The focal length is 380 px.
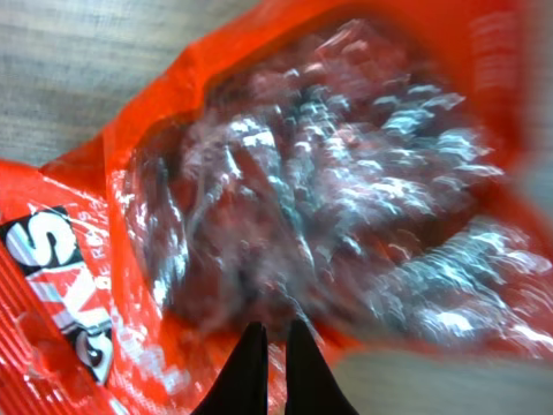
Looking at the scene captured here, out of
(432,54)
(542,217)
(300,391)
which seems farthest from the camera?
(542,217)

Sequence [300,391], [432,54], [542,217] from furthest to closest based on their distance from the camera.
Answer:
[542,217]
[432,54]
[300,391]

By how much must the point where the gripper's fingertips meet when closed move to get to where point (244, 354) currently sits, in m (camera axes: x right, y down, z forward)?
(-0.006, -0.004, -0.020)

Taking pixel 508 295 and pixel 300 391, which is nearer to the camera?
pixel 300 391

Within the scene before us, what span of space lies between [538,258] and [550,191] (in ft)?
0.072

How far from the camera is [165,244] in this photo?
0.105 m

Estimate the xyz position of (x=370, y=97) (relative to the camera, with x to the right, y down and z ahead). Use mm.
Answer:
(24, -29, 97)

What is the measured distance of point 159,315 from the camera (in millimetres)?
108

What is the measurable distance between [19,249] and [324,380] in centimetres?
9.2

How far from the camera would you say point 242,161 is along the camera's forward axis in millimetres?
102

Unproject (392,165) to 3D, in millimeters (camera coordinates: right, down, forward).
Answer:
(32, -12, 105)

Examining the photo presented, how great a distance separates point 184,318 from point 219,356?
15mm

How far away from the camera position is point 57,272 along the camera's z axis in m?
0.107

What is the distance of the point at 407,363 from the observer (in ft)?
0.475

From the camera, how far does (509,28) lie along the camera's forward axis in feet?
0.297

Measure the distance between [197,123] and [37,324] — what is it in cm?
7.5

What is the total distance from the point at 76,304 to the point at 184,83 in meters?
0.071

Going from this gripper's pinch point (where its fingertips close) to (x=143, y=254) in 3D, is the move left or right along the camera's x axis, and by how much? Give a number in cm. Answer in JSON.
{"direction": "left", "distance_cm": 3.7}

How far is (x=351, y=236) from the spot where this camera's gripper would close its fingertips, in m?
0.038

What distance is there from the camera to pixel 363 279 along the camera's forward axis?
118 millimetres

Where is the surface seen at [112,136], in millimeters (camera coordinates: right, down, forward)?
(-45, -20, 103)

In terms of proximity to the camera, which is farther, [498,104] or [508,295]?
[508,295]

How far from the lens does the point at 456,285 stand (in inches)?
4.72

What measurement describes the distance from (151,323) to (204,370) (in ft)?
0.068

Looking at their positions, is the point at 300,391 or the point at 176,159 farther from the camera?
the point at 176,159

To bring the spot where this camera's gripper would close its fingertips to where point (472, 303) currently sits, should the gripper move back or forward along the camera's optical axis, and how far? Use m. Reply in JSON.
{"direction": "forward", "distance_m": 0.028}

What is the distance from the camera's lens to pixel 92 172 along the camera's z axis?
10.6 cm
